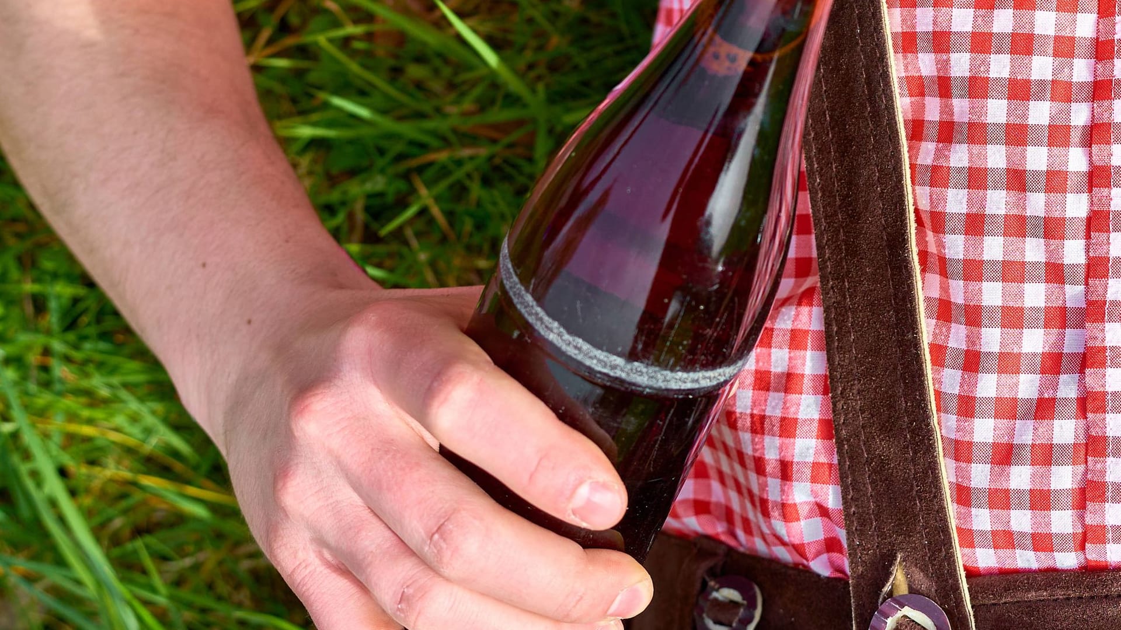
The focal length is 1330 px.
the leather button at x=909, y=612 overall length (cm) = 2.5
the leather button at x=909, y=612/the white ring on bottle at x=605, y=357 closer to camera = white ring on bottle
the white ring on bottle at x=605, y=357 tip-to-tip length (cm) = 6.9
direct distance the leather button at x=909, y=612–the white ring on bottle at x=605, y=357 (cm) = 16.4
